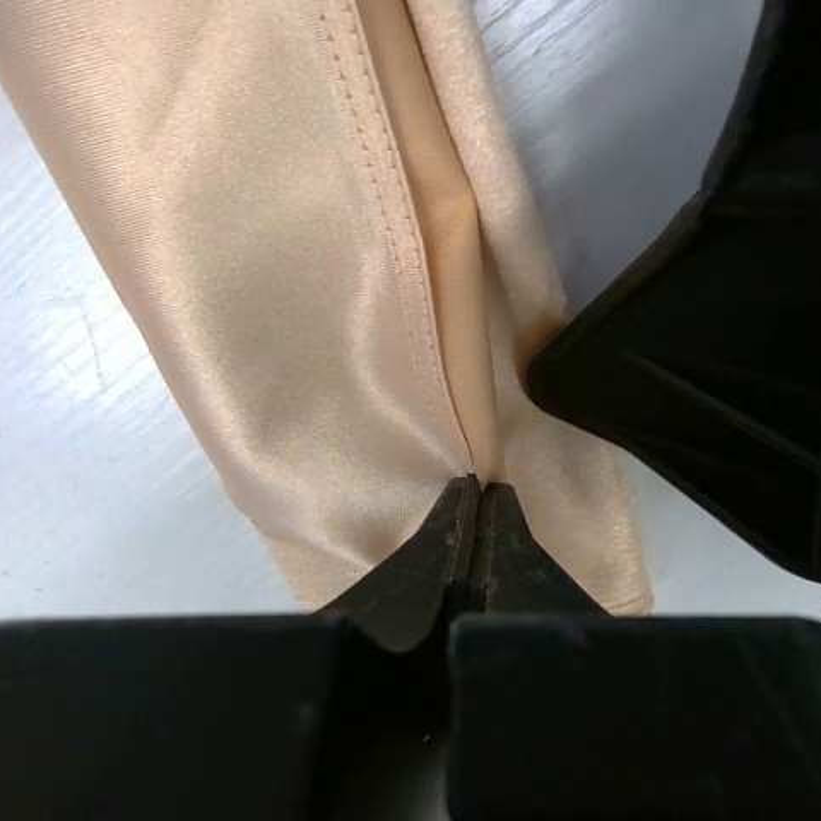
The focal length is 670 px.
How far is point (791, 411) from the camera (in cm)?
10.5
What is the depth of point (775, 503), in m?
0.114
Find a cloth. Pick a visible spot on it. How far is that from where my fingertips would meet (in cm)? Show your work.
Where the fingertips would meet: pixel (483, 493), depth ≈ 14.9 cm
Cloth: pixel (289, 178), depth ≈ 13.7 cm
Forward = object depth - fingertip depth = 13.7 - 14.9 = -1.2 cm
Right of the fingertips ≈ -3.9 cm
Down from the fingertips ≈ -6.6 cm
Total distance = √(forward² + right² + down²) = √((-1.2)² + (-3.9)² + (-6.6)²) = 7.8 cm
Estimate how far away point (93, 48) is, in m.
0.124
